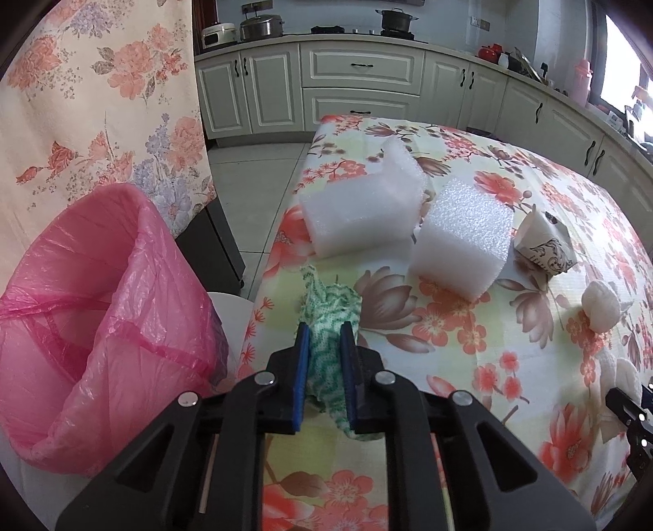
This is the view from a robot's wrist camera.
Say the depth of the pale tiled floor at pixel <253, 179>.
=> 1.35 m
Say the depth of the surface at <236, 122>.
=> 1.49 m
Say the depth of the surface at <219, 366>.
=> 0.17 m
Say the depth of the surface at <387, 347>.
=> 0.15 m
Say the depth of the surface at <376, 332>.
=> 0.16 m
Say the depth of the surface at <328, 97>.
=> 1.31 m
